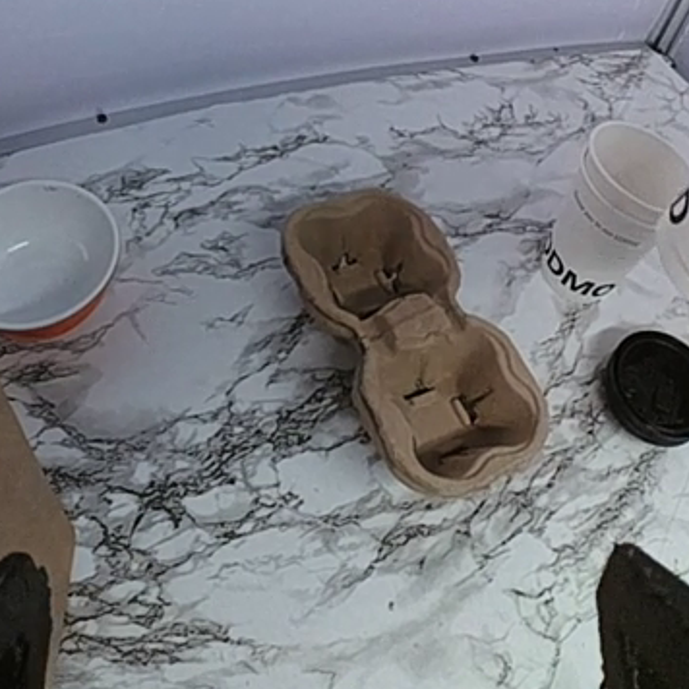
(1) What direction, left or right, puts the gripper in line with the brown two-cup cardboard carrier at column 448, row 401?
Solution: Should be right.
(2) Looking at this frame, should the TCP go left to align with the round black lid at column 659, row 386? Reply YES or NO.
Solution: NO
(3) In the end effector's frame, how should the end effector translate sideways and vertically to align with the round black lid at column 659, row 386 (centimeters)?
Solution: Move the gripper 25.2cm right and 18.1cm down.
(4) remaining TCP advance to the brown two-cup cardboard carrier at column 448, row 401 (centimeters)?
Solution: Around 26.5cm to go.
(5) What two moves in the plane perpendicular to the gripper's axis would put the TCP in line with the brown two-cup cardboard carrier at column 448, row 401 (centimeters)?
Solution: Shift 8.2cm right and 16.5cm down.
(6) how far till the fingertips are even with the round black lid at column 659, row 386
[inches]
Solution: Looks like 11.5in.
